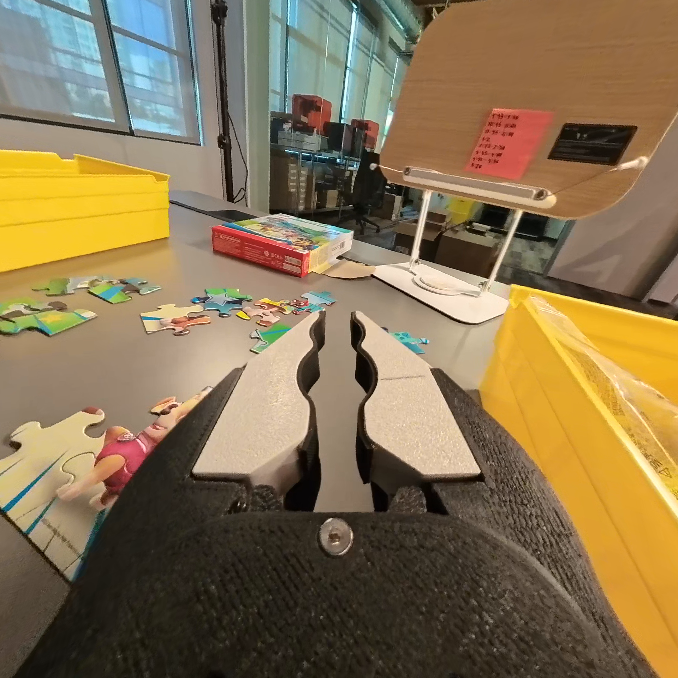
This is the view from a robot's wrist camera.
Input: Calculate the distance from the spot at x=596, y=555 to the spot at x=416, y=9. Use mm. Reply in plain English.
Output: The real-world distance between the spot at x=596, y=555 and the spot at x=416, y=9 is approximately 6403mm.
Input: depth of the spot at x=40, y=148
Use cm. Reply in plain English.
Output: Measured from the camera, the spot at x=40, y=148 is 209.3cm away.
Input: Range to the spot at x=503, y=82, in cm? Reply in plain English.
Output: Measured from the camera, the spot at x=503, y=82 is 37.6cm away.
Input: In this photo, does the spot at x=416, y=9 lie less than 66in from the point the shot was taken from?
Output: No.
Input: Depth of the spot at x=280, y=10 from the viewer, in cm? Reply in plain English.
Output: The distance from the camera to the spot at x=280, y=10 is 327.0cm.
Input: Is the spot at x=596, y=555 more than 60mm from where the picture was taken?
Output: Yes.
